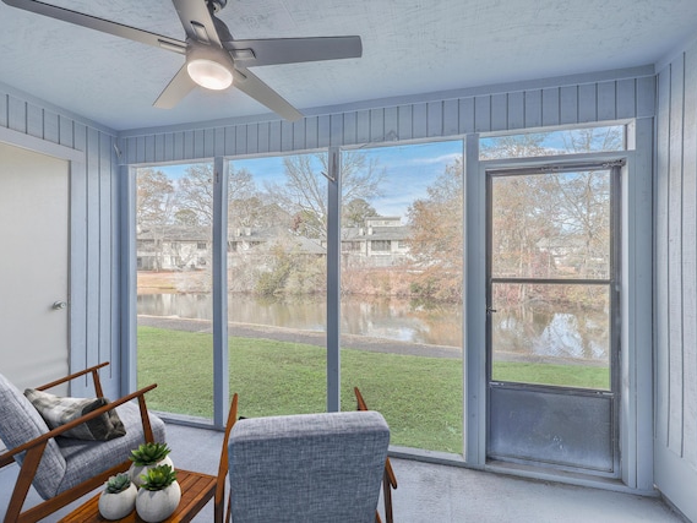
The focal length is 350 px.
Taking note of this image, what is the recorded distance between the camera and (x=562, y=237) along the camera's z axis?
2346 millimetres

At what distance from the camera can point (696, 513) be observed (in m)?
1.83

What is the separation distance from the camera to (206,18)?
120 cm

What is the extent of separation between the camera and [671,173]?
2.02 metres

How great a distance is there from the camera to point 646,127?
7.14ft

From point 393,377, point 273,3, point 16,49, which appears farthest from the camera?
point 393,377

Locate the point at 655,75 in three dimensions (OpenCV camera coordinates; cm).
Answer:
(185, -112, 214)

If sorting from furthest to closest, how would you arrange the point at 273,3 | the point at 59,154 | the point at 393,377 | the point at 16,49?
the point at 393,377
the point at 59,154
the point at 16,49
the point at 273,3

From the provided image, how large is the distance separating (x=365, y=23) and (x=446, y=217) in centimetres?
200

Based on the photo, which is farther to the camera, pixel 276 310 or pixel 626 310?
pixel 276 310

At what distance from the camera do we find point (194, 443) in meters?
2.71

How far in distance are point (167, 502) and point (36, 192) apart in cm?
253

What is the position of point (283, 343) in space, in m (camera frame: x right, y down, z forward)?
(-0.75, 0.95, 4.10)

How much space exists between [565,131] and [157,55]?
2596 millimetres

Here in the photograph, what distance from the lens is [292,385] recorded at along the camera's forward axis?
4.08 meters

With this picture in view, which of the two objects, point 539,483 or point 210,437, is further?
point 210,437

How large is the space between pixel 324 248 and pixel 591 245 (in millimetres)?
2183

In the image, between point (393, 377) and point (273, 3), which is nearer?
point (273, 3)

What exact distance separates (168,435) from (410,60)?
3.28m

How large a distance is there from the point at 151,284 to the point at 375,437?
332 cm

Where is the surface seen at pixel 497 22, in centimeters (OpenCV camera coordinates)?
(75, -120, 179)

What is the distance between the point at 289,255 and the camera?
382cm

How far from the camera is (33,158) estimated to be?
266 cm
